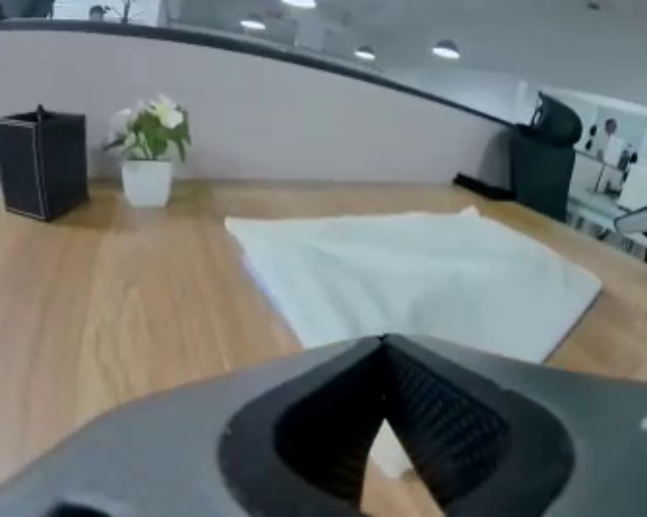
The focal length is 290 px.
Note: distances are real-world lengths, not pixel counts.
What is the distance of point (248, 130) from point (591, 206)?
5.041ft

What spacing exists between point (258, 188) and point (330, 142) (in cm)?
19.7

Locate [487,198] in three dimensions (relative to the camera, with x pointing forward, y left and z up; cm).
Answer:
(77.0, -48.6, 16.7)

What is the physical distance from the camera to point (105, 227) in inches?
13.00

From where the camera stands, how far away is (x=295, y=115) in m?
0.535

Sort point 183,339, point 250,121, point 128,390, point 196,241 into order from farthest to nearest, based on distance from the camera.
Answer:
1. point 250,121
2. point 196,241
3. point 183,339
4. point 128,390

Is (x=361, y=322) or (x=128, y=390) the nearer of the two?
(x=128, y=390)

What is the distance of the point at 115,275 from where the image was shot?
267mm

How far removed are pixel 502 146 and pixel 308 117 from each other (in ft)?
2.641

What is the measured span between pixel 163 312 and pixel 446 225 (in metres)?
0.445

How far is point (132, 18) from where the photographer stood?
300.9 cm

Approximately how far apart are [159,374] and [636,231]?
1.868 ft

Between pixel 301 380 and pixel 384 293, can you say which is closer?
pixel 301 380

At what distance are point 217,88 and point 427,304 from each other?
0.475 meters

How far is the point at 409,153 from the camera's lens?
0.723 metres

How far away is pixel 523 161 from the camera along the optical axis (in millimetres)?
836

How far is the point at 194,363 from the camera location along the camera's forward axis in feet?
0.691

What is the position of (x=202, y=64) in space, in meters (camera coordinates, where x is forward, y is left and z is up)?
(0.413, 0.216, 0.311)

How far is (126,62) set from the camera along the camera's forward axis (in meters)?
0.362

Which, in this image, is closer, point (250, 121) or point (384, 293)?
point (384, 293)

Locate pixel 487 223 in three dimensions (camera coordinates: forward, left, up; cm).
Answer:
(52.2, -32.4, 6.1)

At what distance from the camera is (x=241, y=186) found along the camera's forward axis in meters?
0.524

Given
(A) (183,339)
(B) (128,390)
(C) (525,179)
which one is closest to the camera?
(B) (128,390)
